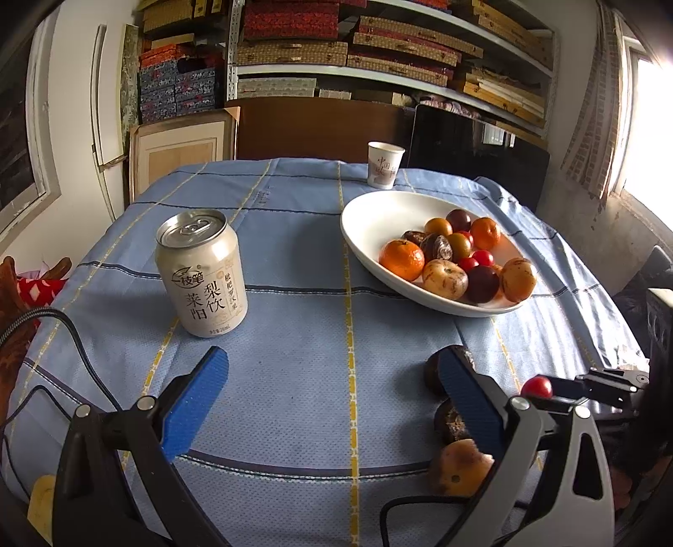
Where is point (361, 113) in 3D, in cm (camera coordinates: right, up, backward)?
(14.3, 80.3, -108.4)

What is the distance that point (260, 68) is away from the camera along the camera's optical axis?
0.911 m

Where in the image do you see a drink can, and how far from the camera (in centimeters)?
[201,274], 15.3 centimeters

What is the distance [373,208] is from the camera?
0.355 metres

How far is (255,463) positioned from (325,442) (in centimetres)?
4.8

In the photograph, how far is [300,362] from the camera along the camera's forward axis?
0.190 meters

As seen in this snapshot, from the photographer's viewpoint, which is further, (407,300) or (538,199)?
(538,199)

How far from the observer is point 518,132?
42.17 inches

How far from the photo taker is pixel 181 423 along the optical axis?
64 mm

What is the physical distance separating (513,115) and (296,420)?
1761 mm

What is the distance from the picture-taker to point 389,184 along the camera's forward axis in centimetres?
48.7

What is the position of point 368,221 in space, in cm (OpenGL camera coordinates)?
(4.7, 7.4, -33.6)

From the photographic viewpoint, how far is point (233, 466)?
0.401 feet

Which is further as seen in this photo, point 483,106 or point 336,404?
point 483,106

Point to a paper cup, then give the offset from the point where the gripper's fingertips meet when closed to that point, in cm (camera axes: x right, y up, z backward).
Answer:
(384,164), offset (9.8, 24.9, -32.2)

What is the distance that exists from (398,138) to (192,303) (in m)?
1.304

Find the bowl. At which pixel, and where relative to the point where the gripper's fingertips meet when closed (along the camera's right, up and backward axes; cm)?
(366, 211), offset (4.6, 12.5, -21.3)

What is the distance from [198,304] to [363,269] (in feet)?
0.574

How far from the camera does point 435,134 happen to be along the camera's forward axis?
106.1cm

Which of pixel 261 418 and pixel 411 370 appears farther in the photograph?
pixel 411 370
